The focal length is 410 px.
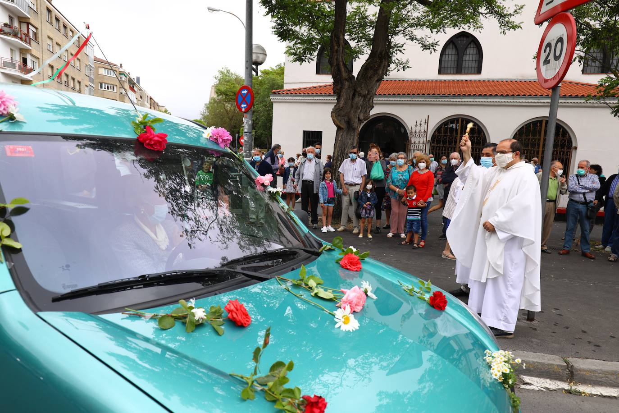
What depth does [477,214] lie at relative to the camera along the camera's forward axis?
5.33 metres

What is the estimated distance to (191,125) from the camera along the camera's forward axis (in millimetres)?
3027

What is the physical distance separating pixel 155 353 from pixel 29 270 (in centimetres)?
65

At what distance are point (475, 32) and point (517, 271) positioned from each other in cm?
2043

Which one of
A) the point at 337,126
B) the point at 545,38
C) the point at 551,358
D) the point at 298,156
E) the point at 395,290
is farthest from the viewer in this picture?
the point at 298,156

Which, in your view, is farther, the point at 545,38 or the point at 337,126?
the point at 337,126

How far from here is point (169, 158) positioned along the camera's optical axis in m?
2.42

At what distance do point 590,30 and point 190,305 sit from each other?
1216 centimetres

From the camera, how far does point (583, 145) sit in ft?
60.1

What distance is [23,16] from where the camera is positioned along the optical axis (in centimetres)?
4478

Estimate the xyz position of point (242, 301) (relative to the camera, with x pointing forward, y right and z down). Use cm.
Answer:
(187, -30, 43)

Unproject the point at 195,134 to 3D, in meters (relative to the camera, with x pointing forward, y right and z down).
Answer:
(2.86, -0.79, -0.50)

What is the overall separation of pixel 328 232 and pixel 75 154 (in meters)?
8.62

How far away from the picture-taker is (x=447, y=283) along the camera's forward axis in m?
6.53

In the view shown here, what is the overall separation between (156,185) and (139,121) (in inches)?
18.0

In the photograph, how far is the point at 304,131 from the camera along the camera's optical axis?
72.1 ft

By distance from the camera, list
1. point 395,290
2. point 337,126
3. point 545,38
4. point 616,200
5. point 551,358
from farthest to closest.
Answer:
point 337,126, point 616,200, point 545,38, point 551,358, point 395,290

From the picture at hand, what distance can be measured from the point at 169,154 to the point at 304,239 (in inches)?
40.5

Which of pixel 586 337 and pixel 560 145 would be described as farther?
pixel 560 145

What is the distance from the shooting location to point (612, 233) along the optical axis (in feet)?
32.3

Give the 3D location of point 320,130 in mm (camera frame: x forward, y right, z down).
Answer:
(21625, 554, -3997)

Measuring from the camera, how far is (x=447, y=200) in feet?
29.5

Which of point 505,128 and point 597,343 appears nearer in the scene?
point 597,343
